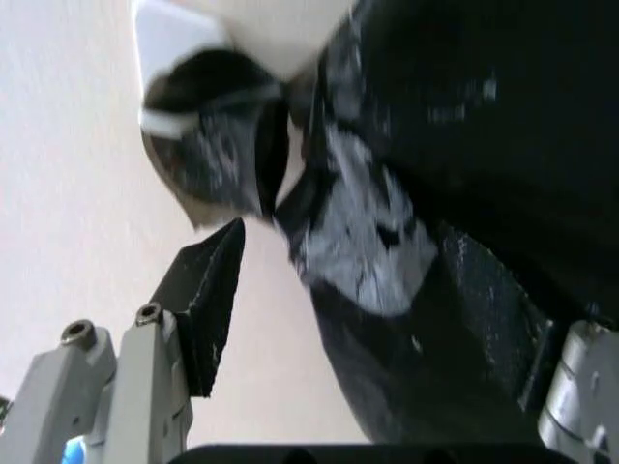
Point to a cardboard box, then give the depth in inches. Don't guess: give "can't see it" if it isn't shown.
can't see it
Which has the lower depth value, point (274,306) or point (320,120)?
point (320,120)
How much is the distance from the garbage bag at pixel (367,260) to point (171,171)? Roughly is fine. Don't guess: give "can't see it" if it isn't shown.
roughly 4 inches
